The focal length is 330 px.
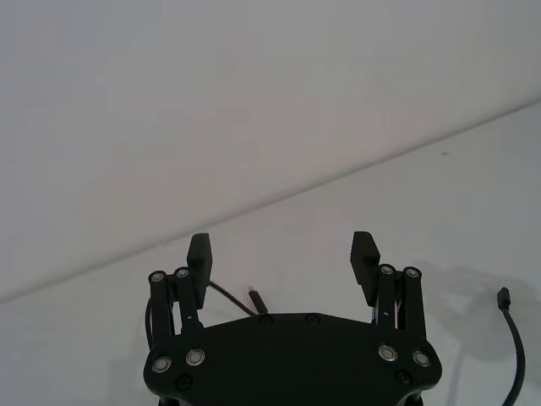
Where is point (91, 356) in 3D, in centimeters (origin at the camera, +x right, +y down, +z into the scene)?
(-21.1, 18.0, 39.1)

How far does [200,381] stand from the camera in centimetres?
9.4

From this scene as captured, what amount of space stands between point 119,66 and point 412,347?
13.61 inches

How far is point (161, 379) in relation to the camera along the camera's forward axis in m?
0.096

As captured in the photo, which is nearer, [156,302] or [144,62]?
[156,302]

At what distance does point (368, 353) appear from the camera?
10.1 centimetres

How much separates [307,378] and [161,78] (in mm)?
340

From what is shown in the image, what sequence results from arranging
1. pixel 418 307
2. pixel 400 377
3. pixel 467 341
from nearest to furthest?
pixel 400 377 < pixel 418 307 < pixel 467 341

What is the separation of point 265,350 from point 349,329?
0.029 m

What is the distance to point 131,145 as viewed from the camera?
0.372m

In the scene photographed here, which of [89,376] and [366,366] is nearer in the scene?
[366,366]

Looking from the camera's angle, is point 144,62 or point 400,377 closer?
point 400,377

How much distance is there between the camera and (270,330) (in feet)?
0.352

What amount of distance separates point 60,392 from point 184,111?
0.343 m

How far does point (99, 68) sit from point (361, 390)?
13.70 inches

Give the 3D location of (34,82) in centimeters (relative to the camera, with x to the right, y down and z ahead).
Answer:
(-21.3, -11.0, 29.8)

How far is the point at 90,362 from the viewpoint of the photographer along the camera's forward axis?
38.5 centimetres

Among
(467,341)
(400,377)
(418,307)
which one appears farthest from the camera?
(467,341)

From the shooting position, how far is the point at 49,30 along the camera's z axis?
0.936ft

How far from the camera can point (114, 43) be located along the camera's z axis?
1.029 ft

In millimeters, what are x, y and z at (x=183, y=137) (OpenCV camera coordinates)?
(-103, -80, 396)

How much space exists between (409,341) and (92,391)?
1.251ft

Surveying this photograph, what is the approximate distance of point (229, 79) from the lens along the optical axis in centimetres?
38.6
